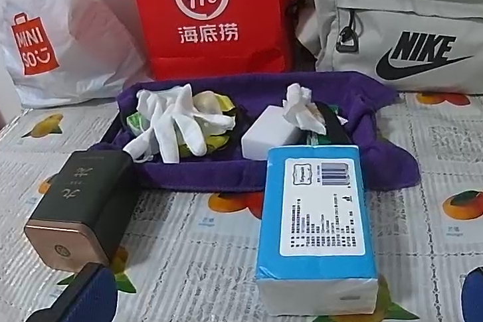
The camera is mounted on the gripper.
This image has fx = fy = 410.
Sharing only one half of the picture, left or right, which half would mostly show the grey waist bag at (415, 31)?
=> Right
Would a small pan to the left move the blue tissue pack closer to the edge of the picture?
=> Yes
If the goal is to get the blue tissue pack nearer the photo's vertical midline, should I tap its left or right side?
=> Right
